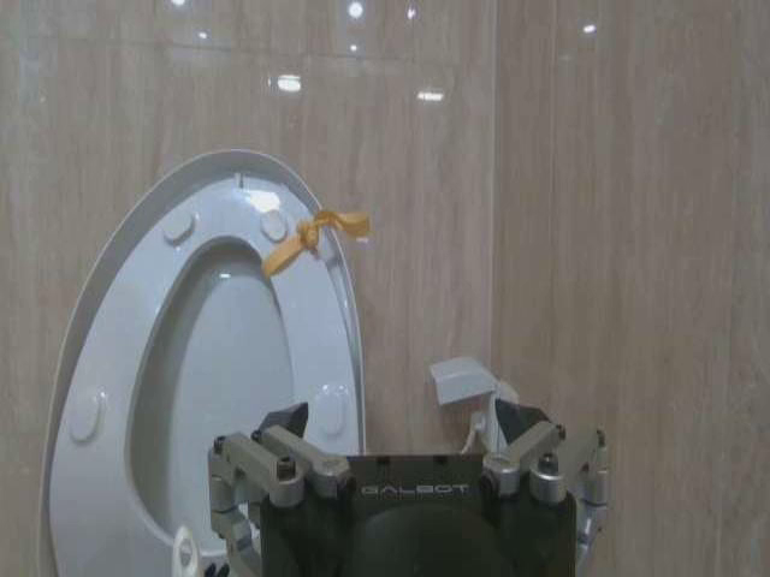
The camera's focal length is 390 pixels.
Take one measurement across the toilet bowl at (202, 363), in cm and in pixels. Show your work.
True span ≈ 36.1 cm
Edges: (59, 363), (361, 363)
Apparent span = 361 - 59 = 302 px
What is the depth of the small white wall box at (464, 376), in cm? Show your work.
True span ≈ 10.1 cm
Edges: (435, 384), (488, 371)
Apparent span = sqrt((488 - 435)^2 + (384 - 371)^2) = 55 px
Depth = focal length * true span / apparent span = 390 * 10.1 / 55 = 71.6 cm
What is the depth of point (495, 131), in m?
0.82
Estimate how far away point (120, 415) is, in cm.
46.3
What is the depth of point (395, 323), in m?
0.83
